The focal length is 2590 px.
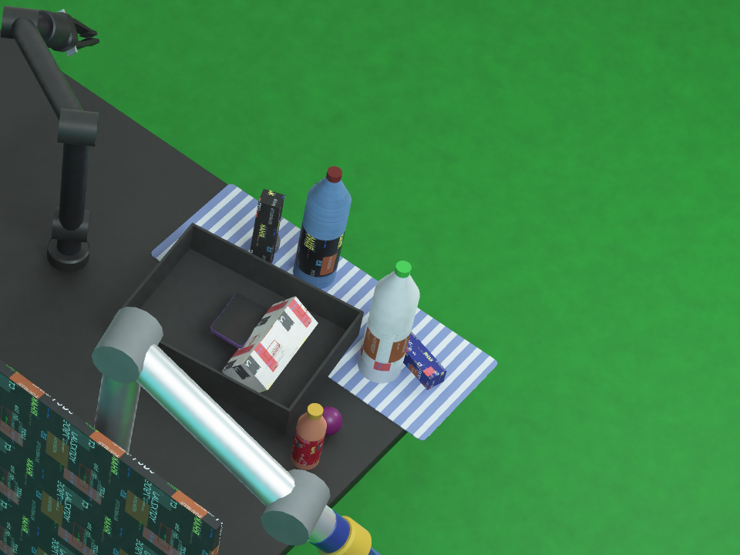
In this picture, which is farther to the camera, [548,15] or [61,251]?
[548,15]

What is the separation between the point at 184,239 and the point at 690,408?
1519 millimetres

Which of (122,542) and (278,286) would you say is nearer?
(122,542)

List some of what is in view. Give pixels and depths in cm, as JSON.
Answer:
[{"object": "phone", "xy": [238, 320], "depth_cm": 511.2}]

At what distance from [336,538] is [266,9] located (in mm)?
2602

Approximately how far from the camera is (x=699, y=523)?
233.69 inches

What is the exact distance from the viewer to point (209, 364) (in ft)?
16.72

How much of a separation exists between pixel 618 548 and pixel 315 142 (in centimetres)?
135.5

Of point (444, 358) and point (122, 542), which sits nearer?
point (122, 542)

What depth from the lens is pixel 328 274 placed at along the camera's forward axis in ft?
17.18

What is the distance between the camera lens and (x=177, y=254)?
5.22 m

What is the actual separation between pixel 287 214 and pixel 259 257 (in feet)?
3.65

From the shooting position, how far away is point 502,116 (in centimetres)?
666.9

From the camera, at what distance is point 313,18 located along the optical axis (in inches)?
267.56

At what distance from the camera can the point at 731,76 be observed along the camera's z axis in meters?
6.89

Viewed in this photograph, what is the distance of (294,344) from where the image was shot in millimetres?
5074

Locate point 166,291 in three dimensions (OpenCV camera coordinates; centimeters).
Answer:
(-40.8, 2.9, 519.8)

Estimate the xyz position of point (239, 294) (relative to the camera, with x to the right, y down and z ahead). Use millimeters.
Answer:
(-262, 35, 5177)
